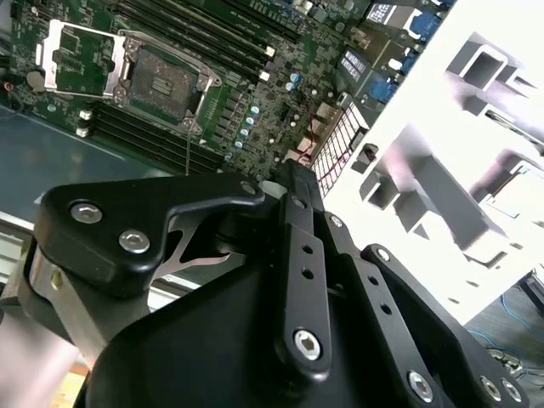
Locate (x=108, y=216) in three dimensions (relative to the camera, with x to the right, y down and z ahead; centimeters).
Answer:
(-3.7, 0.3, 7.6)

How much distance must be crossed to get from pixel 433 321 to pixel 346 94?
248 millimetres

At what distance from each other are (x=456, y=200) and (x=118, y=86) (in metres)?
0.340

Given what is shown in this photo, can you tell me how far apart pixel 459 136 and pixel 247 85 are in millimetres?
233

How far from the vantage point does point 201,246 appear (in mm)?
108

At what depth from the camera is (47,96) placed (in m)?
0.343

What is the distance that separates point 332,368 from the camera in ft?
0.226

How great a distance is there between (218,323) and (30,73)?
0.374 metres

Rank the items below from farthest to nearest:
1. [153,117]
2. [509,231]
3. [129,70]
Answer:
[509,231] → [153,117] → [129,70]

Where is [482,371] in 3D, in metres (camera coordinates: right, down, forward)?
(0.050, 0.040, 0.079)

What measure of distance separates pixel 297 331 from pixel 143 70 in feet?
1.065

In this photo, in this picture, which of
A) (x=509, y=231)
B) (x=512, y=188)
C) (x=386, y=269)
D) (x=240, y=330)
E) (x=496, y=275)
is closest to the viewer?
(x=240, y=330)

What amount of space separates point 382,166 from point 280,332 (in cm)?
35.3

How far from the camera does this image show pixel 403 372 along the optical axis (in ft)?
0.214

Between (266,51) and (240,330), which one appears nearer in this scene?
(240,330)

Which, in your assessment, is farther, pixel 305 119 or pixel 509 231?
pixel 509 231

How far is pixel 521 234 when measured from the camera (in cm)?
43.5

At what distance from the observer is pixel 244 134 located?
34.6 cm

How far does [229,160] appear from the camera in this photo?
0.366 meters

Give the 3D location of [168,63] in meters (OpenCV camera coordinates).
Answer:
(-0.097, -0.132, 0.318)

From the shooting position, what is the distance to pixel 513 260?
45.8 cm

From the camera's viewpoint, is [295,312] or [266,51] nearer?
[295,312]

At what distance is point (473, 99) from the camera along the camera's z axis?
0.340 metres
